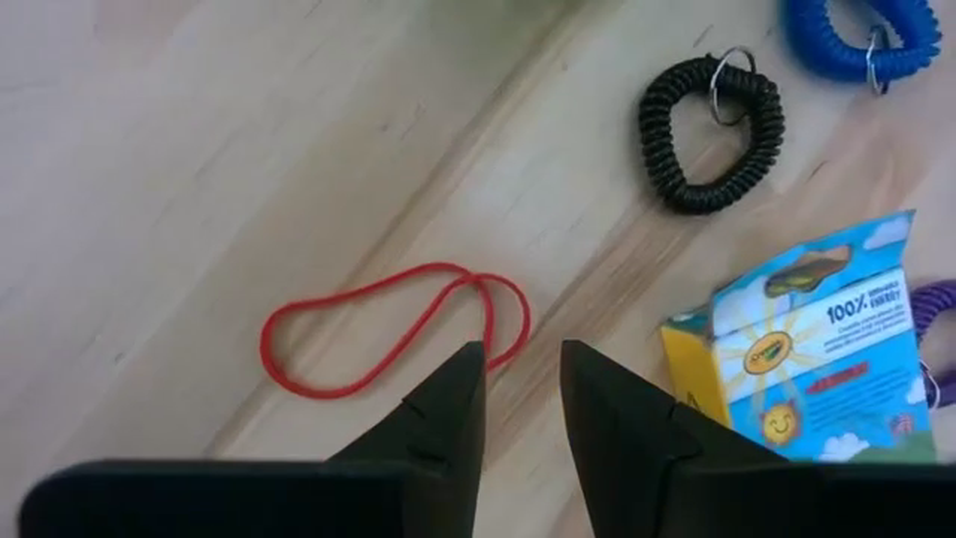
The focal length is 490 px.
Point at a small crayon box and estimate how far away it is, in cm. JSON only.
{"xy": [816, 347], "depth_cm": 14.6}
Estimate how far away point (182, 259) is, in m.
0.132
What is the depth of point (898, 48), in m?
0.165
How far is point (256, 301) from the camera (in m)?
0.137
